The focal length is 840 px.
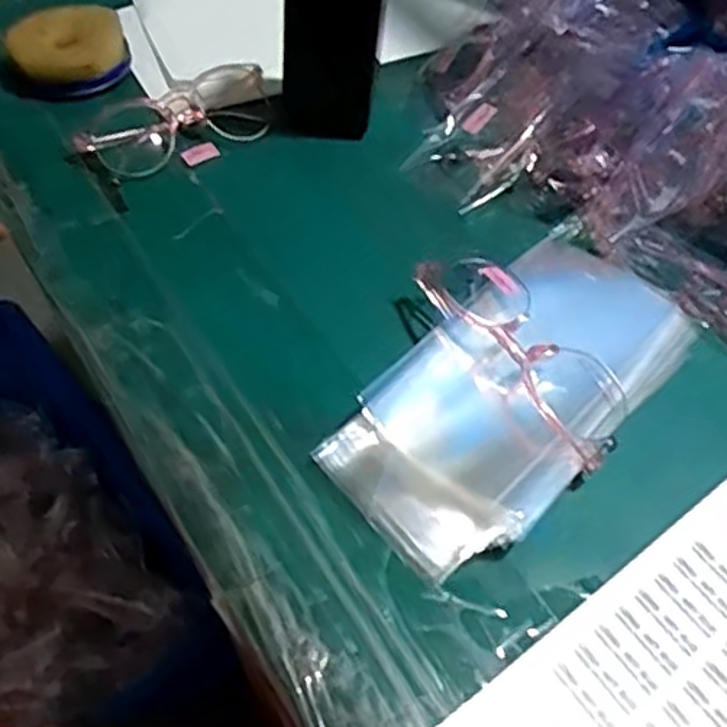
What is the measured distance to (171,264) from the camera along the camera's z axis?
431 mm

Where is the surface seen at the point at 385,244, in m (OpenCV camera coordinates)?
(0.012, -0.067, 0.468)

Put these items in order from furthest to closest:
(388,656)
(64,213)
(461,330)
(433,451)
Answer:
(64,213)
(461,330)
(433,451)
(388,656)

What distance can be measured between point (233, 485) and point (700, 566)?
0.636 feet

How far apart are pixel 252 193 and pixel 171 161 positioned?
52 mm

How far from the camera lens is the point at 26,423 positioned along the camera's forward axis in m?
0.927

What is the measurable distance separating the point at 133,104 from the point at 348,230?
14.5cm

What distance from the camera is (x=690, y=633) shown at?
0.339 m

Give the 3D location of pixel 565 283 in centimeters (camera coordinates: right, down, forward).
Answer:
(10.5, -4.3, 44.3)

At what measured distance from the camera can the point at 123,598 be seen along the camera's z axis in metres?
0.787

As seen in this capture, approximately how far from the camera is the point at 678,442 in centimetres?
39.0

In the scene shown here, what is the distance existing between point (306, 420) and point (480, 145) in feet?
0.688

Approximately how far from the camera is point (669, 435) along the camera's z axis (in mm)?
392

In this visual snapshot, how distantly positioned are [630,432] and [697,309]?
0.315 feet

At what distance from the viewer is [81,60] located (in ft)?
1.608

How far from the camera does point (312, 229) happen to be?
46.7cm

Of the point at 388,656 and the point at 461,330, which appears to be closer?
the point at 388,656

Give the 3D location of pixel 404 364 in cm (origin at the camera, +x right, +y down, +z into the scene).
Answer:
(1.9, 0.0, 38.9)

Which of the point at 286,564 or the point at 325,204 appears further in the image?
the point at 325,204

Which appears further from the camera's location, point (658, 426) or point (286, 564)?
point (658, 426)

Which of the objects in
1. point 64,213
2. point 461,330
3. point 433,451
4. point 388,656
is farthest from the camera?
point 64,213

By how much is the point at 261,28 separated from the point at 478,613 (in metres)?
0.495

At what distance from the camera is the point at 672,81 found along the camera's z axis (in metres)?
0.496
